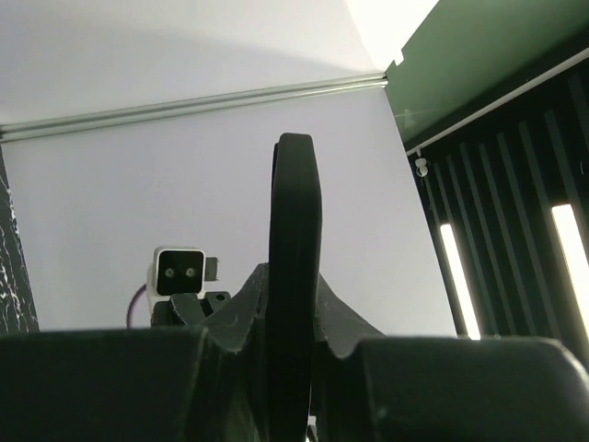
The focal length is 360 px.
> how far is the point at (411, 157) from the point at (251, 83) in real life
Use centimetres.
197.5 cm
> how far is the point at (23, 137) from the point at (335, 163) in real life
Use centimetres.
72.6 cm
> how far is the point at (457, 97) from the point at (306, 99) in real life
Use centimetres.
134.2 cm
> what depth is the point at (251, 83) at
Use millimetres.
882 mm
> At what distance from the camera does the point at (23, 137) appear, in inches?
31.0 in
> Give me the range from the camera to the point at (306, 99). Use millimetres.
952 mm
